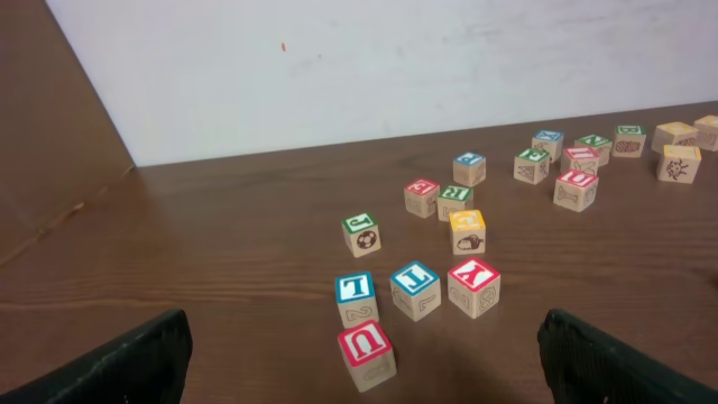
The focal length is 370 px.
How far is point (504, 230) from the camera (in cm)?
36.8
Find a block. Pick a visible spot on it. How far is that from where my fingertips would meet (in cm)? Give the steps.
Where the fingertips would meet: pixel (358, 331), depth: about 9.5 cm
Block: pixel (475, 278), depth: about 28.0 cm
Ahead = object depth - fingertip depth = 28.0 - 9.5 = 18.5 cm
Right of the fingertips: about 8.8 cm
Down from the fingertips: about 2.5 cm
Distance = sqrt(ahead^2 + right^2 + down^2) = sqrt(18.5^2 + 8.8^2 + 2.5^2) = 20.6 cm
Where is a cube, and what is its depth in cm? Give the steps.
Position in the image: (415, 284)
Edge pixels: (398, 272), (434, 308)
Apparent size = sqrt((434 - 398)^2 + (308 - 272)^2) = 51 px
Physical size: about 4.1 cm
Depth = focal length * physical size / apparent size = 370 * 4.1 / 51 = 29.7 cm
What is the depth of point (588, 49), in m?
0.513
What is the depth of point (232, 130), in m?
0.639
